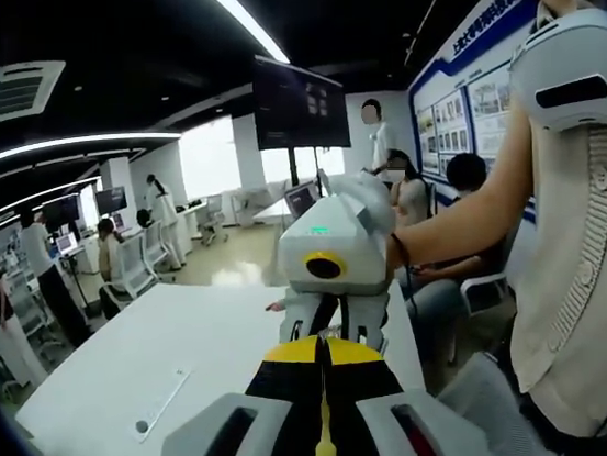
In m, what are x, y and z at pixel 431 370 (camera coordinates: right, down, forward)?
(0.740, 0.850, 1.028)

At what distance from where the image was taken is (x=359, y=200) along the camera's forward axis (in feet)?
0.512

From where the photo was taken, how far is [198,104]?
3.835 m

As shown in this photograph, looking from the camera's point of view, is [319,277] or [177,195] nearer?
[319,277]

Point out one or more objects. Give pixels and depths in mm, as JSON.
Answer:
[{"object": "long flat white strip", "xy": [164, 397], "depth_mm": 386}]

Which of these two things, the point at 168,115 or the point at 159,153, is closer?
the point at 168,115

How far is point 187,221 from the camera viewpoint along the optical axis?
4.395 metres

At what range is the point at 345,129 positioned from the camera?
3.591 feet

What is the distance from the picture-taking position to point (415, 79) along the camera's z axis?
3.217m

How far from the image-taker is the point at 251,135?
4908 mm

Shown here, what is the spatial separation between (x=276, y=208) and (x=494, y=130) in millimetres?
2439

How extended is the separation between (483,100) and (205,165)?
18.099ft

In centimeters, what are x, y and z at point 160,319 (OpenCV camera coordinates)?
(-56.9, 35.3, 74.1)

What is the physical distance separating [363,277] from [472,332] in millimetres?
1619

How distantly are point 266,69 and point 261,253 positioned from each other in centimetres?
308.7

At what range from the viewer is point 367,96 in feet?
13.631

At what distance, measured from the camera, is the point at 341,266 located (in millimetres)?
146

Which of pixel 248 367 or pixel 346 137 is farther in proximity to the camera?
pixel 346 137
